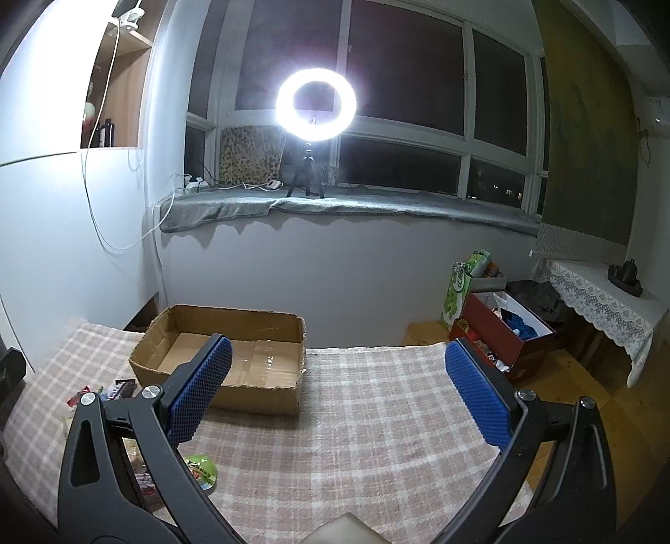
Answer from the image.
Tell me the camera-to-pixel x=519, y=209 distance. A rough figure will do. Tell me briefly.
I'd estimate 162 centimeters.
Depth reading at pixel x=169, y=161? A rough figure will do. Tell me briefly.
It's roughly 78 centimeters from the lens.
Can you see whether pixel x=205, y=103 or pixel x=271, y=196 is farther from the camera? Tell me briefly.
I think pixel x=205, y=103.
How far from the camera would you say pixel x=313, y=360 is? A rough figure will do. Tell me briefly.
Somewhere near 41 centimeters.
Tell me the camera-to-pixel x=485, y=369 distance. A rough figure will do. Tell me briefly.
Pixel x=485, y=369 sits about 8 centimeters away.
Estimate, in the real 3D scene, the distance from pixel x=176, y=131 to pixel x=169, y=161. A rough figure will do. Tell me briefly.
That's roughly 14 centimeters.
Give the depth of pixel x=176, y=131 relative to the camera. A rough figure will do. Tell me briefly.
It's roughly 79 centimeters from the lens.
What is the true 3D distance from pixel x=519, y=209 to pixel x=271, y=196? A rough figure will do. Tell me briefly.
My estimate is 184 centimeters.
